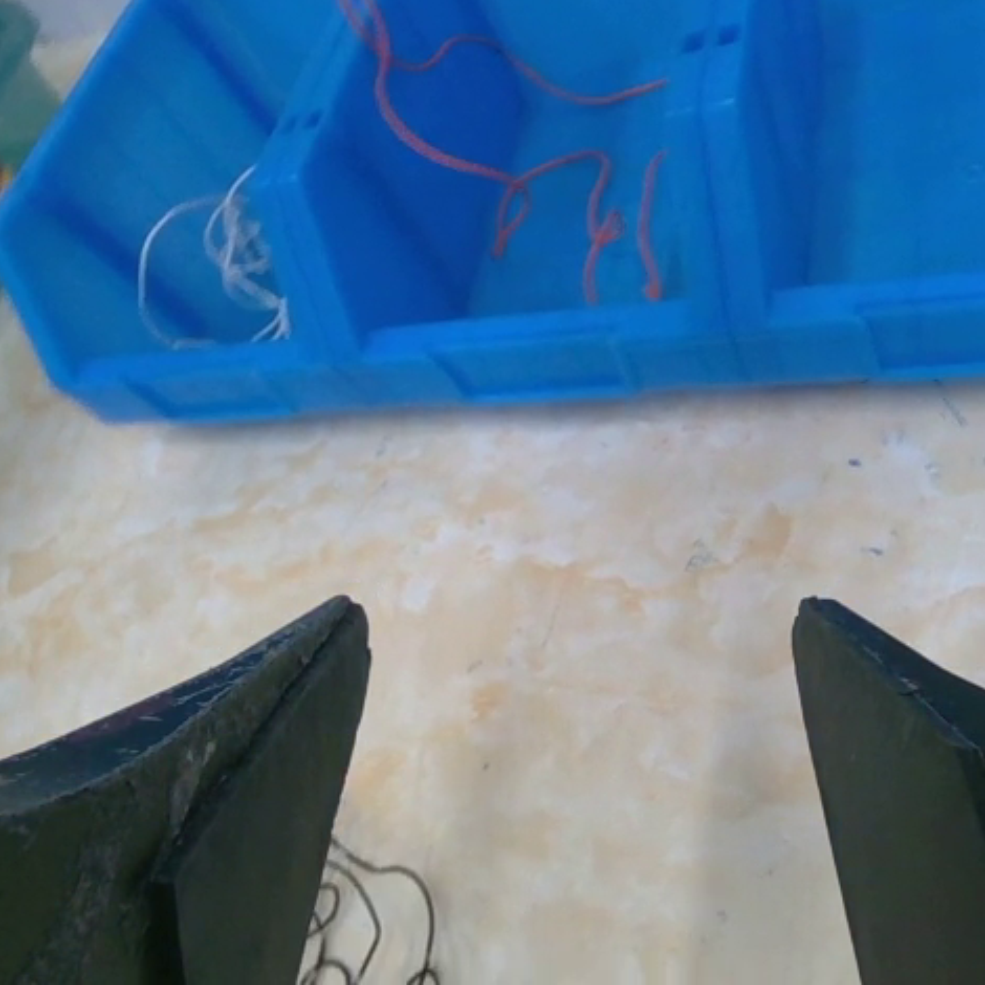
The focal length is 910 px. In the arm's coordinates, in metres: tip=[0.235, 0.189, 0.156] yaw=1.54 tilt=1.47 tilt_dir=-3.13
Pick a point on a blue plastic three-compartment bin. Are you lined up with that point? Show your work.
Blue plastic three-compartment bin: pixel (981, 187)
Spot straight below the gripper: (762, 825)
Error right in the picture ~ 0.111 m
Error up in the picture ~ 0.228 m
Picture right, in the arm's axes = (cos(yaw), sin(yaw)) = (cos(1.54), sin(1.54)) = (0.031, 1.000)
Picture up, in the arm's axes = (-sin(yaw), cos(yaw)) = (-1.000, 0.031)
Move = error right * picture right + error up * picture up = 0.111 * (0.031, 1.000) + 0.228 * (-1.000, 0.031) = (-0.225, 0.118) m
Target = tip + move = (0.235, 0.189) + (-0.225, 0.118) = (0.010, 0.307) m
Distance to move = sqrt((-0.225)**2 + 0.118**2) = 0.254 m
Lined up (within 0.02 m)? 0.254 >= 0.02, so no
